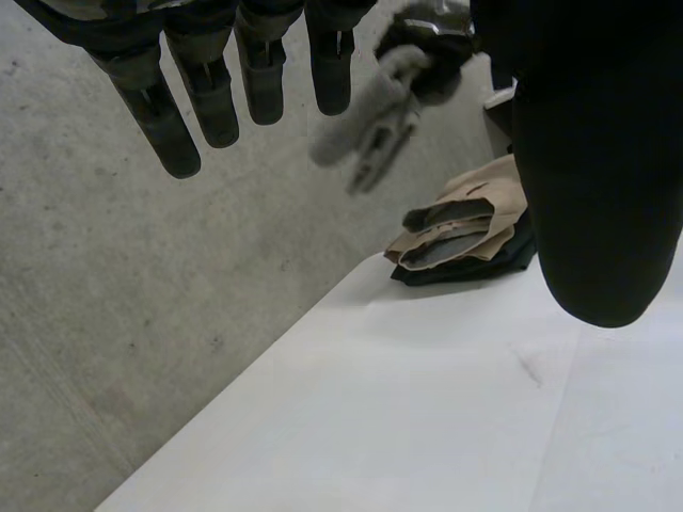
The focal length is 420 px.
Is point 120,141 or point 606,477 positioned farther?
point 120,141

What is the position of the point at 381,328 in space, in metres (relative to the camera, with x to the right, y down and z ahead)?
(0.058, 0.102, 0.628)

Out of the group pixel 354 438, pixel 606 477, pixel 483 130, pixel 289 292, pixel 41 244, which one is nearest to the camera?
pixel 606 477

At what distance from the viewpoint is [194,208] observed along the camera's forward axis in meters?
0.733

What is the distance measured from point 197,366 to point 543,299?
0.534 meters

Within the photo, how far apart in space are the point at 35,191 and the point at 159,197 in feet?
0.558

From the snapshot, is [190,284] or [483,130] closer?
[190,284]

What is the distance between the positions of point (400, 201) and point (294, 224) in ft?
1.305

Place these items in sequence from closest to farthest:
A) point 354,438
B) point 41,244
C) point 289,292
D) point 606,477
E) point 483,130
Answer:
1. point 606,477
2. point 354,438
3. point 41,244
4. point 289,292
5. point 483,130

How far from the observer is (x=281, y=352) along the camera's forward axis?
739 millimetres

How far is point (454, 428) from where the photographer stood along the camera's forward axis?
377 mm

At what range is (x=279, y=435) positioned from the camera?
0.500m

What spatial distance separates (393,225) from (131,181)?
661 millimetres

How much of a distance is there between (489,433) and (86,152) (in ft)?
2.151

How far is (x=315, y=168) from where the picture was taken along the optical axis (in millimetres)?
955

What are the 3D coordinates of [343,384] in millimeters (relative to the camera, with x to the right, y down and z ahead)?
(1, 160, 535)

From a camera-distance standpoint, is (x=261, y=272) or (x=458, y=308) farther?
(x=261, y=272)

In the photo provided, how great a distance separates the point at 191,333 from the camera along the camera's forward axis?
69.5 cm

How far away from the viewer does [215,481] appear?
480 mm

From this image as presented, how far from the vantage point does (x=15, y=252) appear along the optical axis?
0.547m

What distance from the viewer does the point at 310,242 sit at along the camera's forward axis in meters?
0.908

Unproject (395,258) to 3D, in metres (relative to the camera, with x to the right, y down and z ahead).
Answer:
(0.093, -0.002, 0.743)

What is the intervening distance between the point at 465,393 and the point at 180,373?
0.465 meters
